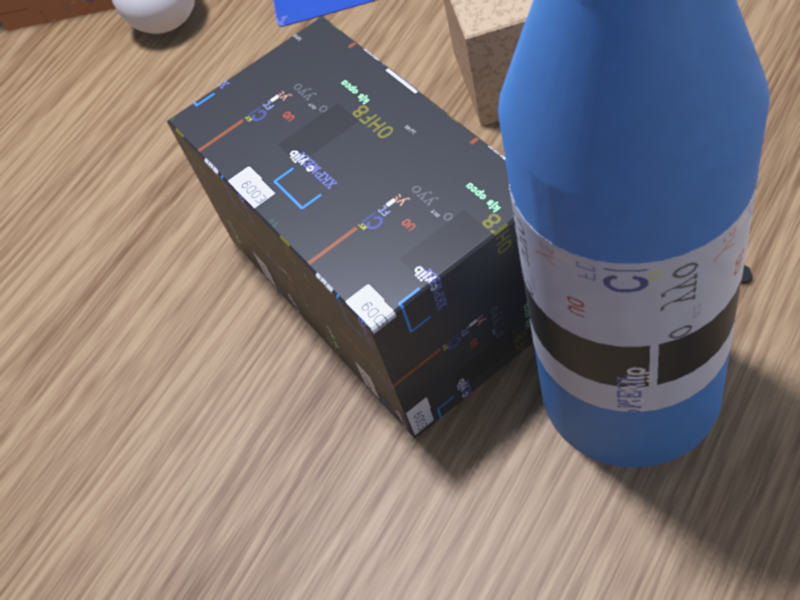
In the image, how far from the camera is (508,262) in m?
0.310

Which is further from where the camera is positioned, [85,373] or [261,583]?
[85,373]

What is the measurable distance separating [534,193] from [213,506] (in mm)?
179

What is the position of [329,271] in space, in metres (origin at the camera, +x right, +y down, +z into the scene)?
(-0.021, -0.009, 0.299)

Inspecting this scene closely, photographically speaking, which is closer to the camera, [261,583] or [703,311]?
[703,311]

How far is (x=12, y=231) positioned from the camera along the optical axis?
0.437 m

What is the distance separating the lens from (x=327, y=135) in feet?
1.085

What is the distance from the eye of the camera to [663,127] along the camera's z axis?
0.657 ft

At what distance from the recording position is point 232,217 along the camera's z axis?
366mm

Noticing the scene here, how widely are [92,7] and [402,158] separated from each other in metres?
0.268

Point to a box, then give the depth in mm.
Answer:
[367,217], 308 mm

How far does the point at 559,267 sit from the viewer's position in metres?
0.243

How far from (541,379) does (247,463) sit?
0.356 feet

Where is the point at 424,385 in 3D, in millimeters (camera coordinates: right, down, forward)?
(8, 28, 324)

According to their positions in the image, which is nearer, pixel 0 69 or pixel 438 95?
pixel 438 95

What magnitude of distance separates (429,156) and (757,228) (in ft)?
0.432

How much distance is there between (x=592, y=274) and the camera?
23.7 centimetres

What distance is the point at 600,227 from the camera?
0.725ft
